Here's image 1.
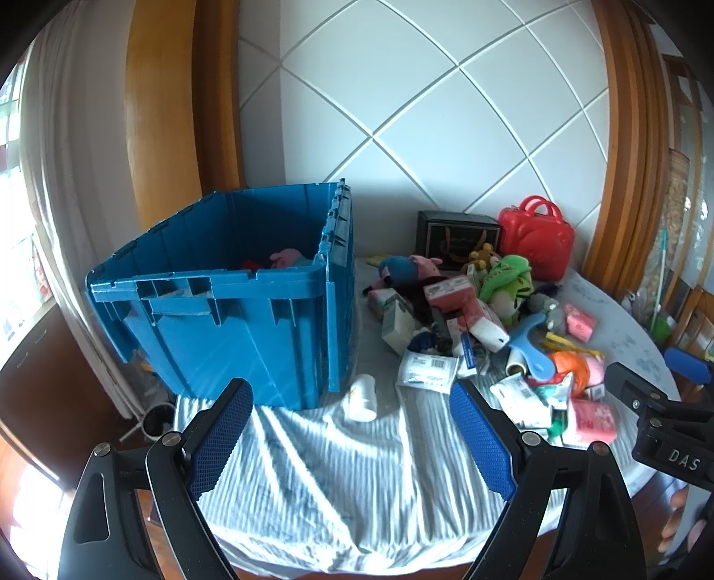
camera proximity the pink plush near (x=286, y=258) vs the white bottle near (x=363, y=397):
The white bottle.
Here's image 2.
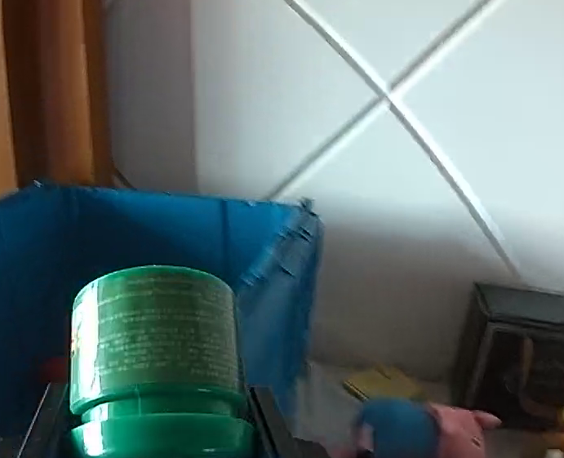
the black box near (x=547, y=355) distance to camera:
24.5 in.
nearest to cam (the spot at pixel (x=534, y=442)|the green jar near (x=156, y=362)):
The green jar near (x=156, y=362).
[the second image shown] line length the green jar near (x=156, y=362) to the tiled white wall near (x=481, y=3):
28.4 in.
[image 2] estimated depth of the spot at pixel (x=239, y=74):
29.2 in.
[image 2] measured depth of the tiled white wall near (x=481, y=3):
25.0 in.
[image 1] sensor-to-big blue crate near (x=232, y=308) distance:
12.3 in.
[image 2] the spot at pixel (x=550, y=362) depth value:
24.5 in.
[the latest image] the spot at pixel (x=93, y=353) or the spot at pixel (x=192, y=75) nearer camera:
The spot at pixel (x=93, y=353).
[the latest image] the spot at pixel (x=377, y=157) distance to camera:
29.0 in.
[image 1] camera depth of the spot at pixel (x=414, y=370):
19.6 in.
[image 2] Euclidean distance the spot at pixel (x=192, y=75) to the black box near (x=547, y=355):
26.4 in.
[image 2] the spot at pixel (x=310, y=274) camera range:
21.6 in.
